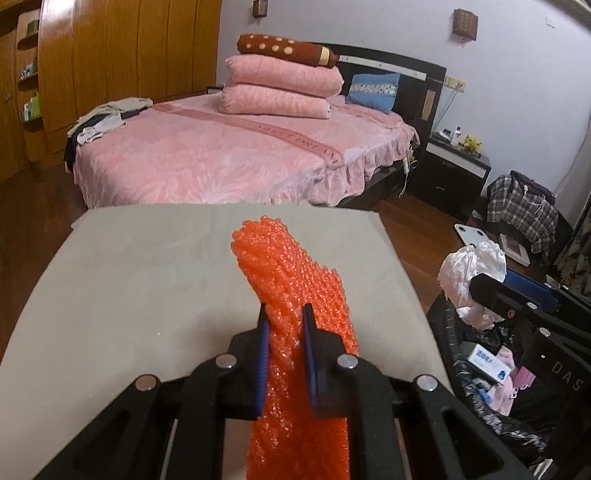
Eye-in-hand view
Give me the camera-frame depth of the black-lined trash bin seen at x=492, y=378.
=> Approx. 29 centimetres.
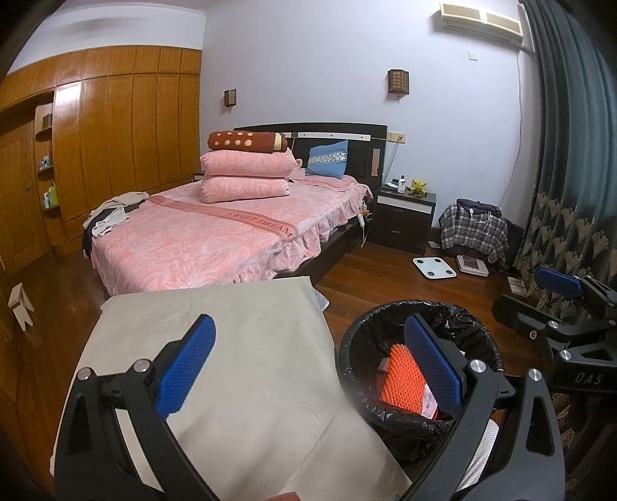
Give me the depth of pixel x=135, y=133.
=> Approx. 220 centimetres.
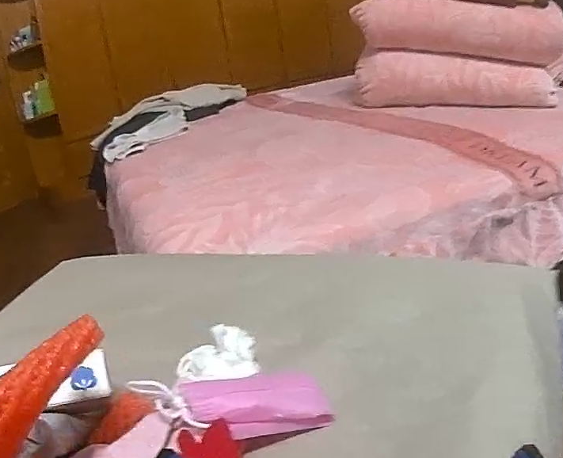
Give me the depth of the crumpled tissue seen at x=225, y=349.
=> Approx. 31 centimetres.
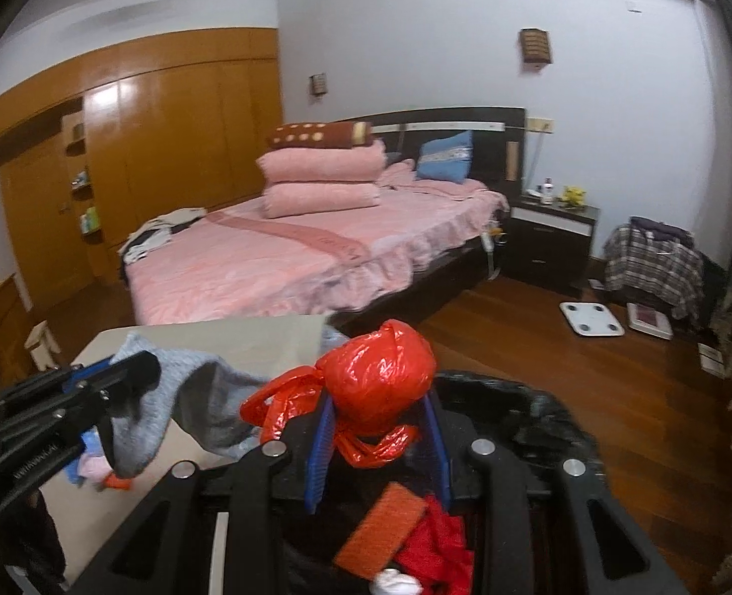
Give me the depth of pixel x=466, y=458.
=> Approx. 7 centimetres.
